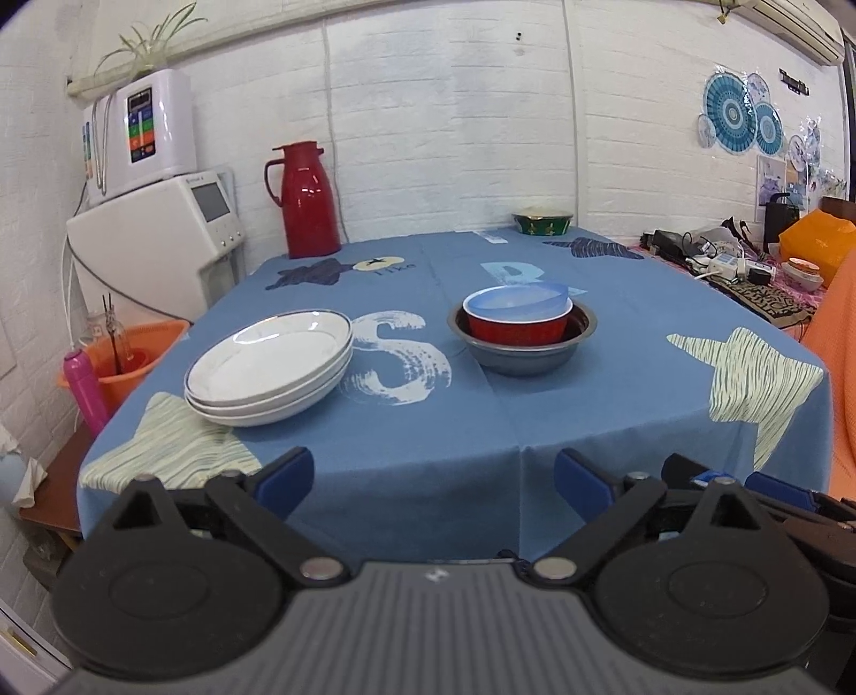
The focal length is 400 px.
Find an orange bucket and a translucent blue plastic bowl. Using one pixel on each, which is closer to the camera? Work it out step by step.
Orange bucket: at (150, 341), depth ~ 80.3 cm
Translucent blue plastic bowl: at (530, 302), depth ~ 38.9 cm
Depths: 38.9 < 80.3
Answer: translucent blue plastic bowl
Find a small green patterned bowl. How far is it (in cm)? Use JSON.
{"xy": [533, 223], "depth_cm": 93.1}
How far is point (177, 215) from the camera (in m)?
0.71
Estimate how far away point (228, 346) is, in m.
0.40
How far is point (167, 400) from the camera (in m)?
0.37
